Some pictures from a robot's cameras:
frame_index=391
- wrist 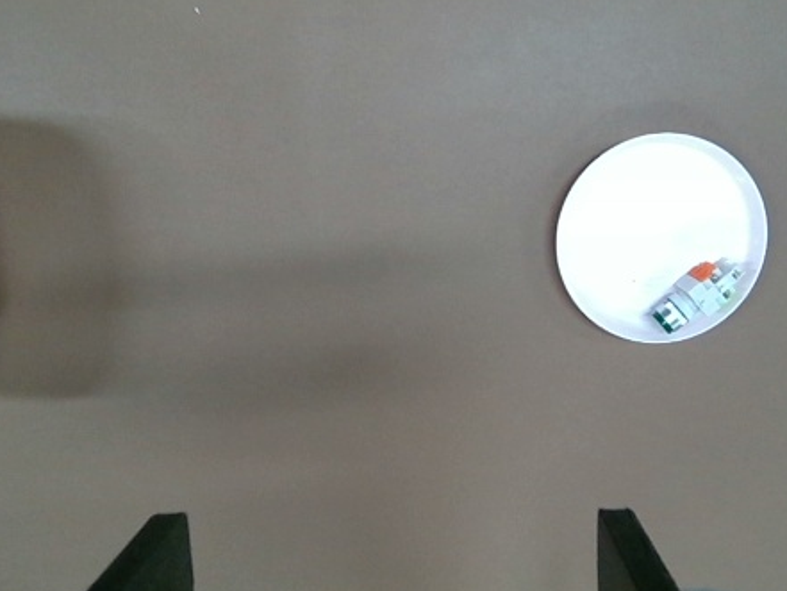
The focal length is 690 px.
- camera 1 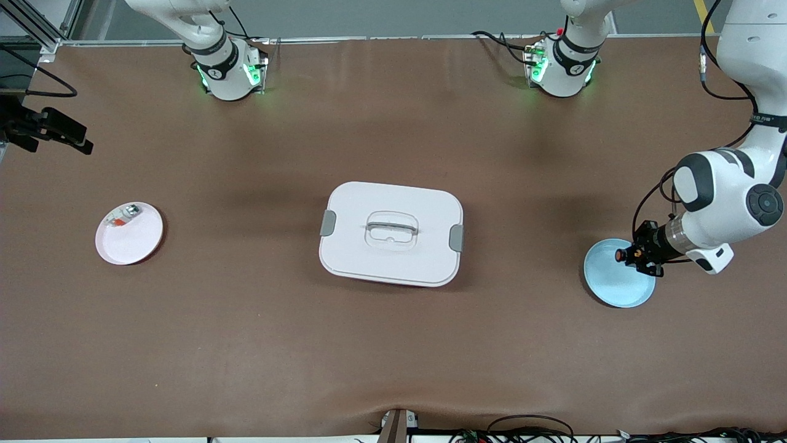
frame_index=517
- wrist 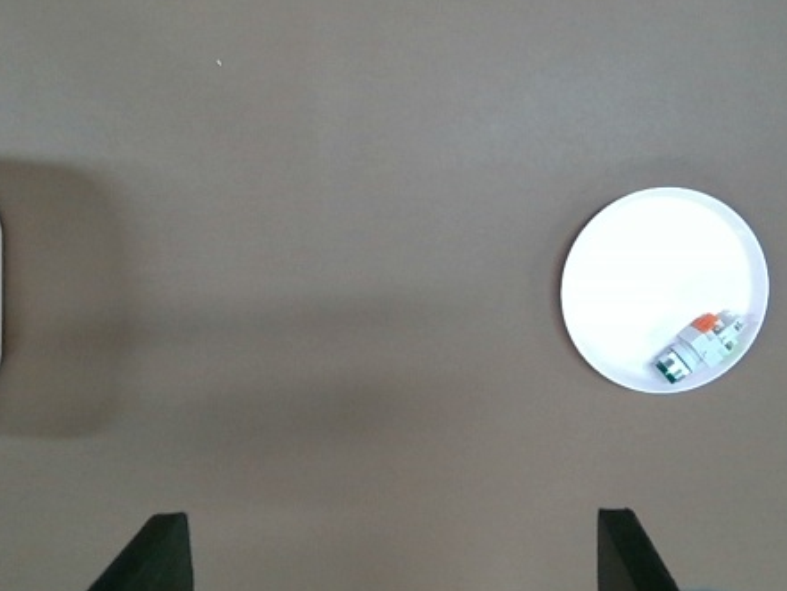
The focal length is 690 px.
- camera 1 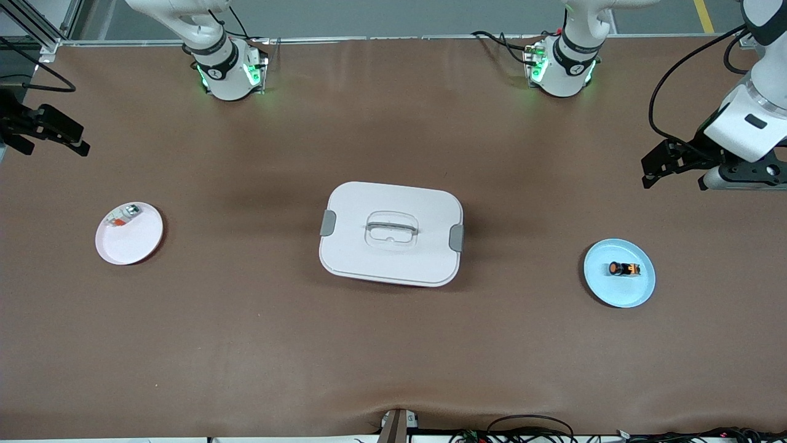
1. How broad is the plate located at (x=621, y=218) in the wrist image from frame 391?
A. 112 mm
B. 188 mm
B.
